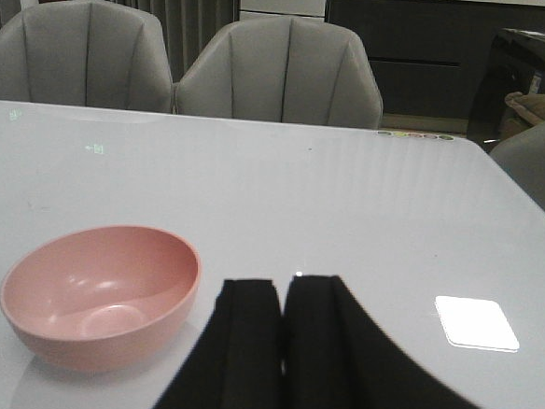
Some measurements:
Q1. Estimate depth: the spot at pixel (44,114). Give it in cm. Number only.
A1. 83.1

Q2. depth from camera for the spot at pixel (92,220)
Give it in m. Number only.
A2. 0.514

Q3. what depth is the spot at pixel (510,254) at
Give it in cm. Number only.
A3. 50.7

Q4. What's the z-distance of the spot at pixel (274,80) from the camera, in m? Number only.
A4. 1.145

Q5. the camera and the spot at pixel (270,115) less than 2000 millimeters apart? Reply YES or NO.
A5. YES

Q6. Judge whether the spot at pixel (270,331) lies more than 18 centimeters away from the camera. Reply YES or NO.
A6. NO

